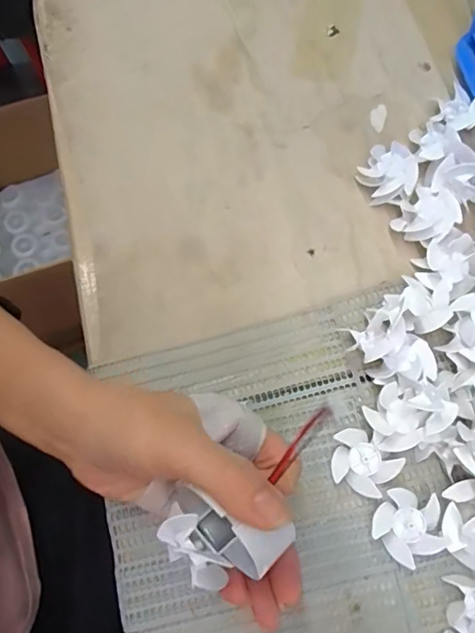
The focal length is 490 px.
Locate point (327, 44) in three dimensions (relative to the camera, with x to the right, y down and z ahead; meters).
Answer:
(0.070, -0.210, 0.389)

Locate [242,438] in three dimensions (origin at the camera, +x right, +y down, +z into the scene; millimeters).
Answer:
(2, 59, 235)

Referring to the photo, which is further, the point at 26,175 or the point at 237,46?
the point at 26,175

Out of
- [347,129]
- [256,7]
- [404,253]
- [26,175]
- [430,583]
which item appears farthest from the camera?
[26,175]

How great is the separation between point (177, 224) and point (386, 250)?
0.470ft

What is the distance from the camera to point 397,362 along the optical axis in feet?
0.947

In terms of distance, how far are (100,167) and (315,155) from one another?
15.5 cm

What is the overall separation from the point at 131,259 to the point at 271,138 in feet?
0.447

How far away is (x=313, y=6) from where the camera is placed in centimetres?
40.3

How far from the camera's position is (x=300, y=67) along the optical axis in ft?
1.260

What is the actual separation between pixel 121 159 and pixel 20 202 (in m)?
0.801

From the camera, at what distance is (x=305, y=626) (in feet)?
0.866

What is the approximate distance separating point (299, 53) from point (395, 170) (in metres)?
0.134

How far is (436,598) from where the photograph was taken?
26.4cm

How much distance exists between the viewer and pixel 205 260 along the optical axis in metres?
0.336

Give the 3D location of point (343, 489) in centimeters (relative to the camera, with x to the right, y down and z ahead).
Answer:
(6.3, 10.2, 28.6)

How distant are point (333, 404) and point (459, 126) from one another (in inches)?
8.32

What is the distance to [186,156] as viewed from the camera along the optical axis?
360 millimetres

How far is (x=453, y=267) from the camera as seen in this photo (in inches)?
12.13

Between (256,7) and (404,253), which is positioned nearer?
(404,253)

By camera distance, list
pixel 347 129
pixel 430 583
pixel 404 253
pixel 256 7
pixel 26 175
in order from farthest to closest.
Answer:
1. pixel 26 175
2. pixel 256 7
3. pixel 347 129
4. pixel 404 253
5. pixel 430 583

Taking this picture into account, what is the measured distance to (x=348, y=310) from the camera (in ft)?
1.055

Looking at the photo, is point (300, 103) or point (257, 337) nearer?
point (257, 337)
